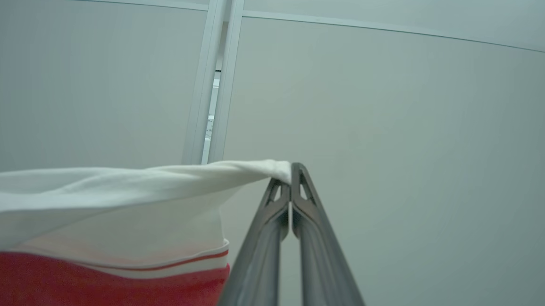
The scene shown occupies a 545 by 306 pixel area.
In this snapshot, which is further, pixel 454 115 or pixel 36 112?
pixel 36 112

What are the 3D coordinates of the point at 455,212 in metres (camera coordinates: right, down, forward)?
(0.320, 0.105, 0.388)

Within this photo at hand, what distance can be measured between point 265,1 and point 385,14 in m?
0.225

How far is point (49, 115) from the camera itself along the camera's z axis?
448 mm

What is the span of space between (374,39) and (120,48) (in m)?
0.474

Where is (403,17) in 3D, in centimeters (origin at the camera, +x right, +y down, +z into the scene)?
(24.4, -25.3, 41.6)

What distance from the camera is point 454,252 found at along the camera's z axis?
0.384 metres

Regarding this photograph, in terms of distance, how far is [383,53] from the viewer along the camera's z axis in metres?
0.416

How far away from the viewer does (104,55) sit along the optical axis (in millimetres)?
439

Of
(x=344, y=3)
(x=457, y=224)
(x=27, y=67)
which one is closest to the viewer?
(x=457, y=224)

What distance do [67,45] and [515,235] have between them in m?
0.911

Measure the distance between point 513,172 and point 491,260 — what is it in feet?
0.527

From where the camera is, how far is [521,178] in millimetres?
385

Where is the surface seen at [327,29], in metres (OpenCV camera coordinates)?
(0.102, -0.228, 0.423)

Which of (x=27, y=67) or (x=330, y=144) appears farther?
(x=27, y=67)

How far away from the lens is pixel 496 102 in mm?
397

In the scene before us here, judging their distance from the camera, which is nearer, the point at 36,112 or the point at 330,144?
the point at 330,144

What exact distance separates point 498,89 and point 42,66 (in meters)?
0.876

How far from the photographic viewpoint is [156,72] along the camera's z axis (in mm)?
431

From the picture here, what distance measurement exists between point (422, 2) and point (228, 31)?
36.9 centimetres

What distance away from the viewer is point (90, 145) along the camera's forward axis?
436mm

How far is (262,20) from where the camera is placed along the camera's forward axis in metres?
0.432

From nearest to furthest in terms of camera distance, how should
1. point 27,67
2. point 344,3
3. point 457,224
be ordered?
point 457,224 < point 344,3 < point 27,67
